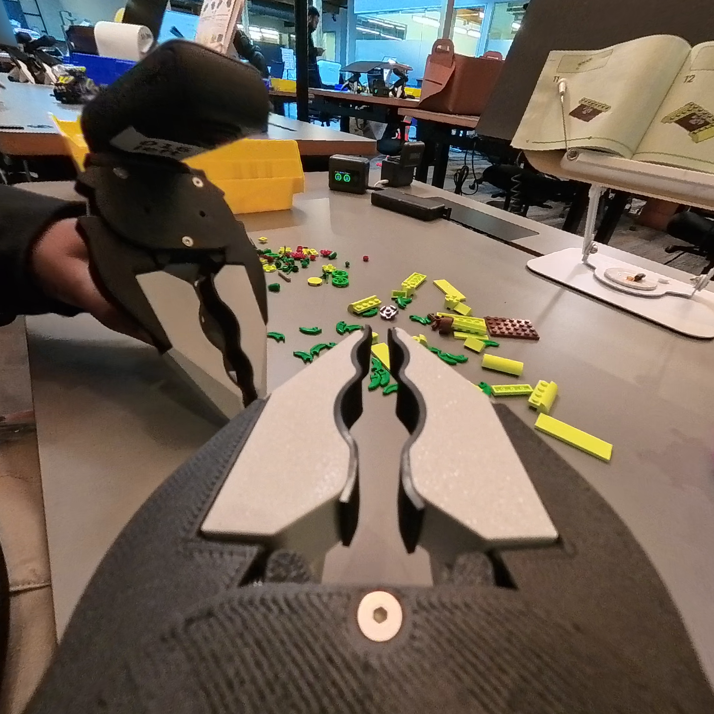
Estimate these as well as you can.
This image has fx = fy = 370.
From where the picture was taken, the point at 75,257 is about 218 millimetres away.
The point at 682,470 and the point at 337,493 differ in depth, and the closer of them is the point at 337,493.
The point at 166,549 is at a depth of 63 millimetres.
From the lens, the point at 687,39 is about 327 millimetres away.
